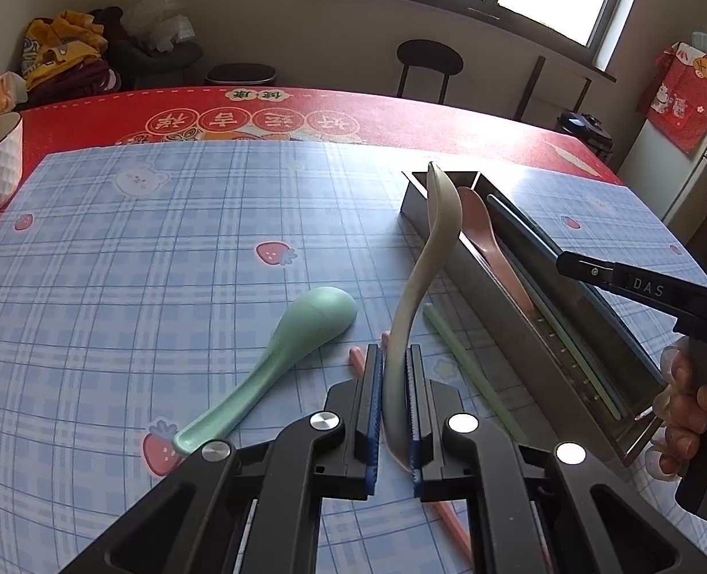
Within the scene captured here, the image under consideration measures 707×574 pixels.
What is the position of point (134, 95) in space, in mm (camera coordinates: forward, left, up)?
(428, 366, 295)

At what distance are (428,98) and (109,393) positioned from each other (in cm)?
138.3

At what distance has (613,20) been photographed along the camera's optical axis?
1011 mm

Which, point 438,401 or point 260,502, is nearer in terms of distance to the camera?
point 260,502

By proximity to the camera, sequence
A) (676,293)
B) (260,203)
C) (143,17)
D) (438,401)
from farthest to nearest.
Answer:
(143,17)
(260,203)
(676,293)
(438,401)

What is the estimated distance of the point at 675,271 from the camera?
363mm

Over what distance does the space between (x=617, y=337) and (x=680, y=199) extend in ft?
5.67

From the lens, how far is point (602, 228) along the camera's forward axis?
1.277ft

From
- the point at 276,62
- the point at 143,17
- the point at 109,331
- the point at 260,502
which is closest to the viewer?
the point at 260,502

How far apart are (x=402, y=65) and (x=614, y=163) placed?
4.824 feet

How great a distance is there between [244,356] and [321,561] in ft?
0.40

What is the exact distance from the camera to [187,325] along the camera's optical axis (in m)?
0.21

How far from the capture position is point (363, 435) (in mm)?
80

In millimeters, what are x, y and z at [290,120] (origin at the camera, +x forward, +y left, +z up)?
(422, 86, 216)

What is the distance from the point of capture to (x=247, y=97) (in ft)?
1.51

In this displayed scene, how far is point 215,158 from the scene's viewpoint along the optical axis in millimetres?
334

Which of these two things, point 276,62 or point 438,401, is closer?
point 438,401

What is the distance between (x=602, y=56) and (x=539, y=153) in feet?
4.76

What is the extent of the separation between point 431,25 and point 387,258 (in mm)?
1212

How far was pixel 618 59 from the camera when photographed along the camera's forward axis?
111.3cm

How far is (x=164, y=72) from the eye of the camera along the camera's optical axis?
764mm

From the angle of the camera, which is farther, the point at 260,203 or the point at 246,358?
the point at 260,203

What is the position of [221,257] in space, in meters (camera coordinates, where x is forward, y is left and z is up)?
(0.248, 0.098, 0.020)
